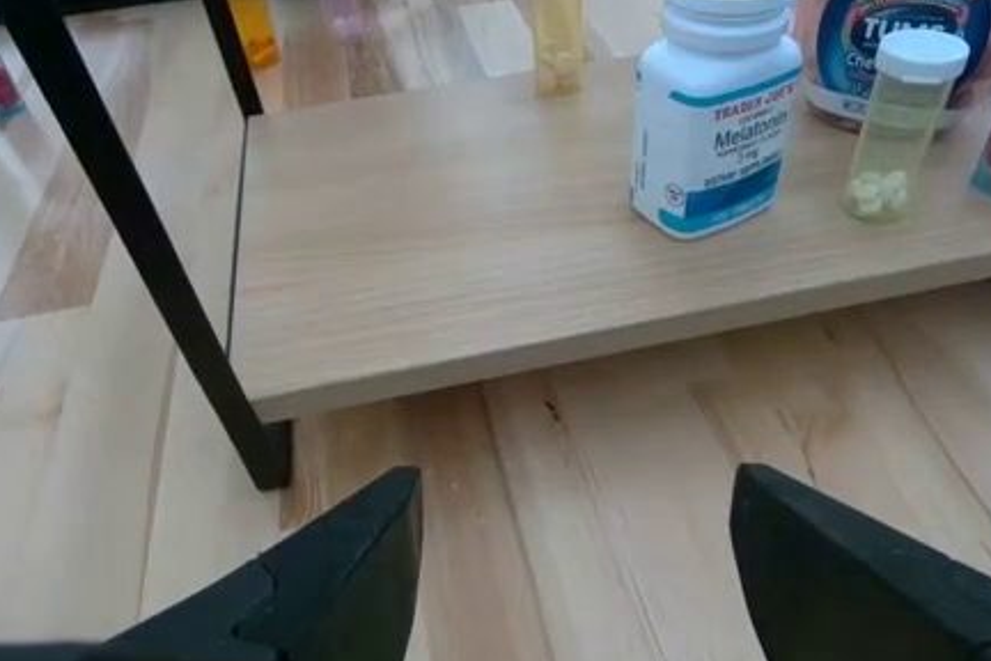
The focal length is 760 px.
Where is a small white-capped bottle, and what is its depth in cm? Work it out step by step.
Position in the image: (719, 72)
Endpoints: (638, 91), (792, 103)
Apparent size = √((792 − 638)² + (103 − 91)²) = 154 px
Real size ≈ 5.2 cm
Depth = focal length × real size ÷ apparent size = 760 × 5.2 ÷ 154 = 25.7 cm
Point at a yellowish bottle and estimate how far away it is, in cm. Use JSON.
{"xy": [556, 83], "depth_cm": 36.4}
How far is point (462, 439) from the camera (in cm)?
27.7
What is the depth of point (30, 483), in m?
0.272
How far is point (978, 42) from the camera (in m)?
0.276
